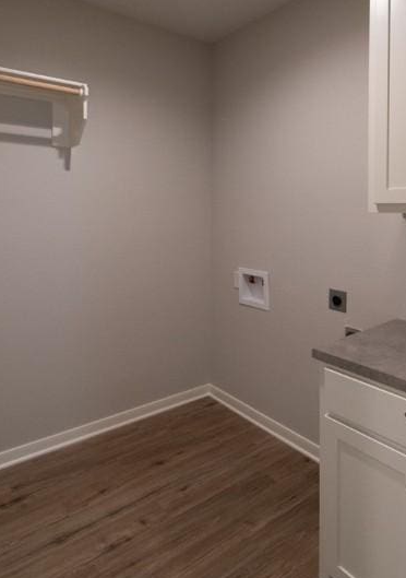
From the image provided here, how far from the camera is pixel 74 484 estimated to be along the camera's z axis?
2.32m

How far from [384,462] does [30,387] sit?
1926mm

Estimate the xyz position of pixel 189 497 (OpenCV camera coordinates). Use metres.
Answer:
(-0.06, 1.01, 2.17)

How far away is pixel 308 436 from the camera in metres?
2.44

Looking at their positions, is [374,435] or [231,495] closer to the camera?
[374,435]

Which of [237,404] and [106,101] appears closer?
[106,101]

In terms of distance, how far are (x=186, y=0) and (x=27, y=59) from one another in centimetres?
93

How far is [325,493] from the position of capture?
5.04 ft

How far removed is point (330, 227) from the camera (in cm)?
215

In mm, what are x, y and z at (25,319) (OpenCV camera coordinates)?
(-969, 155, 2415)

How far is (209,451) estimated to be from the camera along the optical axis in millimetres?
2542

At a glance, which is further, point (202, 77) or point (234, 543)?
point (202, 77)

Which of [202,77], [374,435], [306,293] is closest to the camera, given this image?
[374,435]

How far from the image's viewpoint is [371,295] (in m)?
2.00

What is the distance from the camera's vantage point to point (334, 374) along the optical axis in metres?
1.44

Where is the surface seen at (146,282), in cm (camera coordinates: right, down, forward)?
(-36, -5, 280)

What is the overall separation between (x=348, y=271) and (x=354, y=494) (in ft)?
3.42

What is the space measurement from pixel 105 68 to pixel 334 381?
2.17 meters

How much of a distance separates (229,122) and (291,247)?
1.02m

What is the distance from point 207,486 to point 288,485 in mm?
411

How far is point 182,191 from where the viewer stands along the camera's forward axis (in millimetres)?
2859

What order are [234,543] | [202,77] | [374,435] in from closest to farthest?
[374,435], [234,543], [202,77]

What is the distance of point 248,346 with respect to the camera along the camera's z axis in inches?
112
